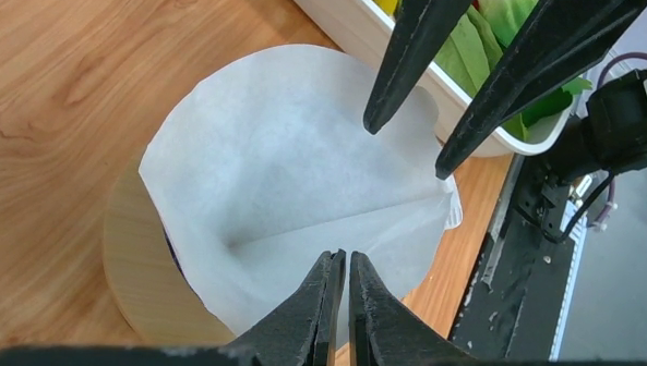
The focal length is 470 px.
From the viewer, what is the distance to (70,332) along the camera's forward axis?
29.1 centimetres

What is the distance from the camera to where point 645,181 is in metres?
0.657

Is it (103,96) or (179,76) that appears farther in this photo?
(179,76)

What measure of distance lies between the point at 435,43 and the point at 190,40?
0.945ft

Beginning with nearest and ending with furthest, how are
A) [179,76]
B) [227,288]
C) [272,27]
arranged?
[227,288]
[179,76]
[272,27]

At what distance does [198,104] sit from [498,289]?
0.404 metres

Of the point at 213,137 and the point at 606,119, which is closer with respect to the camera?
the point at 213,137

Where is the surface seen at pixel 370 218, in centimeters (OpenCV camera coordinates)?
(1.9, 1.4, 18.7)

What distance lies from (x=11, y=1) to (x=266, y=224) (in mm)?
276

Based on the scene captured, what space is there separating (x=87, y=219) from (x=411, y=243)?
0.789 ft

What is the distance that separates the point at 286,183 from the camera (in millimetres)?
200

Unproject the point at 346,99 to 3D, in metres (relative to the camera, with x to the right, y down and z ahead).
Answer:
(0.009, -0.032, 0.182)

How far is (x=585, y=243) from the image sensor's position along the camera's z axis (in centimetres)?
54.7

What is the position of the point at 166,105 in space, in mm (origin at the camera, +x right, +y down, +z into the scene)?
(-120, -59, 369)

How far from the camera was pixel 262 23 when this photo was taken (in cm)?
43.7

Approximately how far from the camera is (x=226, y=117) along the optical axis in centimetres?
15.9

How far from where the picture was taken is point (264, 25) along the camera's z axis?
437 millimetres

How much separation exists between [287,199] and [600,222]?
0.518m

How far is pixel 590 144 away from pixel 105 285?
1.587 feet

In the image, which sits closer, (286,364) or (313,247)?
(286,364)

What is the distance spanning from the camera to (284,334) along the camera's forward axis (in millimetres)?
83

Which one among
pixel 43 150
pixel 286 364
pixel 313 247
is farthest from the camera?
pixel 43 150

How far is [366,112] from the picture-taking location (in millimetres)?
161
